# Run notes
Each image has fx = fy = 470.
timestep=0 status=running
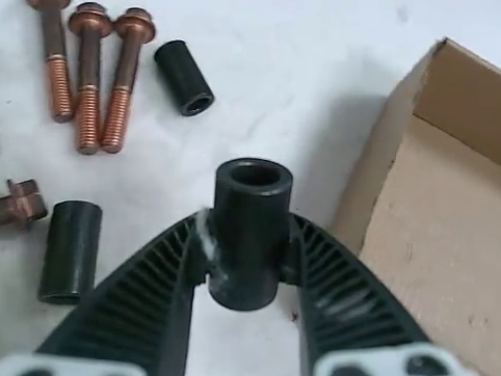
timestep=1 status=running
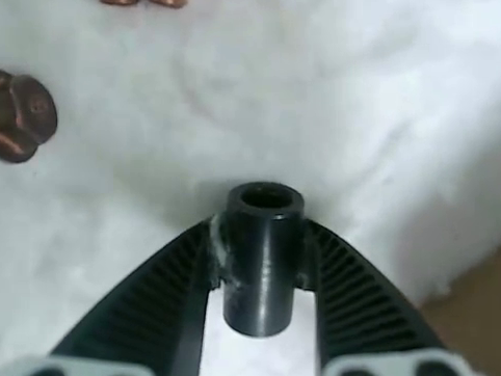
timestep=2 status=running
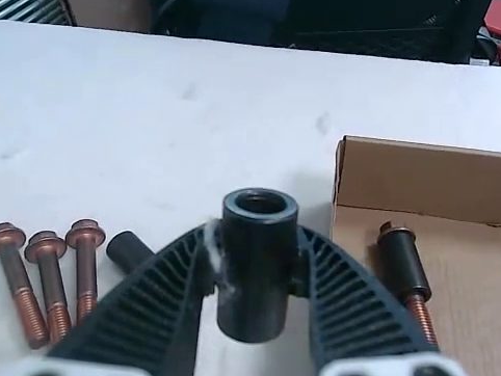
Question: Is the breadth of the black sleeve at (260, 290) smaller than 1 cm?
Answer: No

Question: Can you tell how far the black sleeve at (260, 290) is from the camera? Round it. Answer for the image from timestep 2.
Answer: Roughly 12 cm.

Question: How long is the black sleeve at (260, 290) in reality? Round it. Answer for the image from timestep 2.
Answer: It measures roughly 4 cm.

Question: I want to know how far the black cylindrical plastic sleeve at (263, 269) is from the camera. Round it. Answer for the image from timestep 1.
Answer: About 12 cm from the camera.

